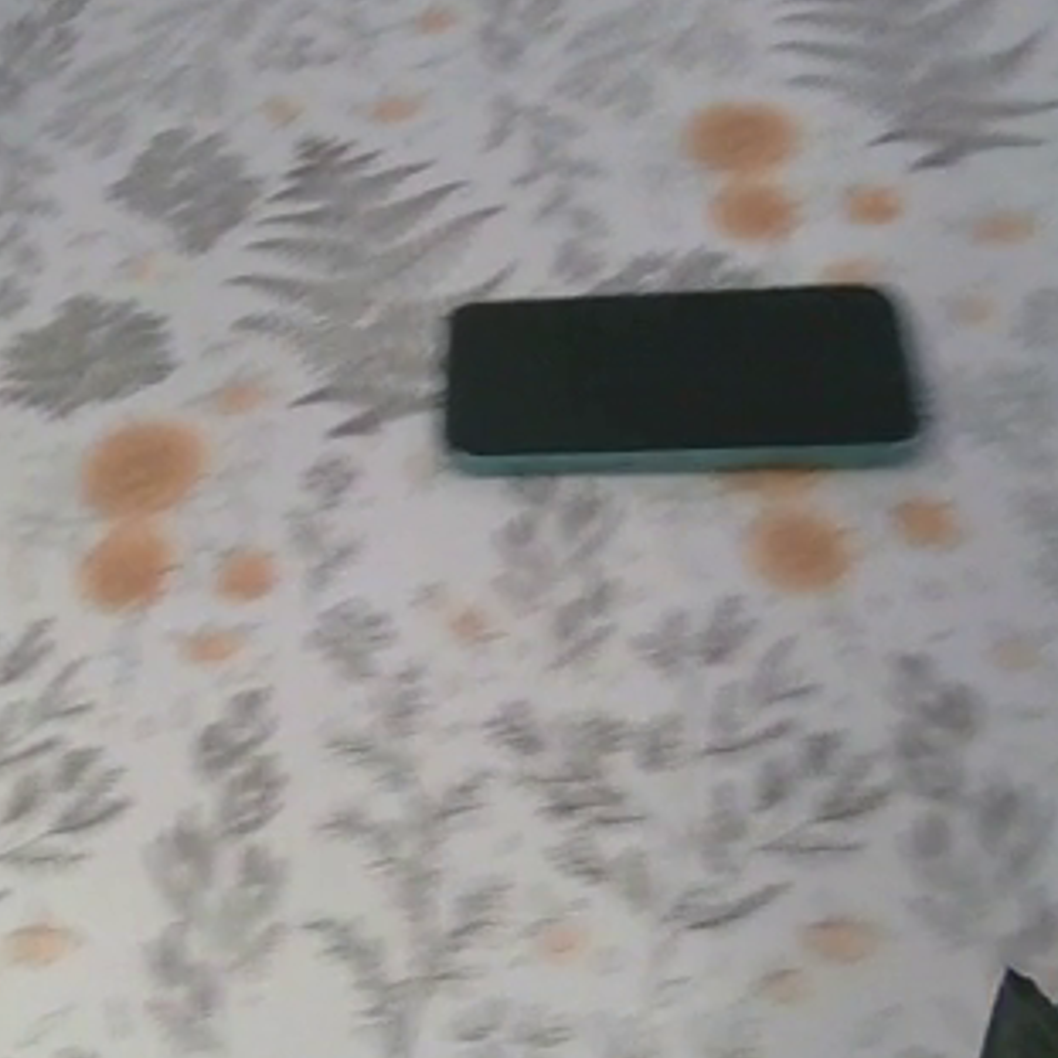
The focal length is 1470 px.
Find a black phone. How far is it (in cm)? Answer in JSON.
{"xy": [729, 375], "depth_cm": 45.6}
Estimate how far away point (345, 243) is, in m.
0.52
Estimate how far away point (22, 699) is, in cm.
42.8
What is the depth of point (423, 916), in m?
0.37
